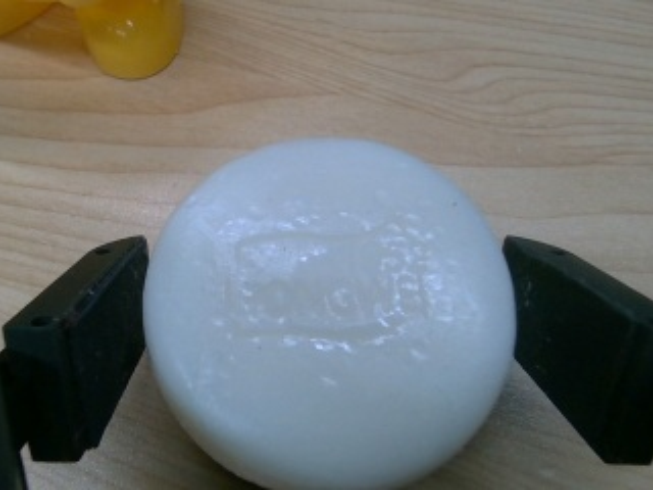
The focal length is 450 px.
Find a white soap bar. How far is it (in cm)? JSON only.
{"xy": [329, 299], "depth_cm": 6.8}
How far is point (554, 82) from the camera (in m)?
0.14
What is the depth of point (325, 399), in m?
0.07
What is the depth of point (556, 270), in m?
0.07
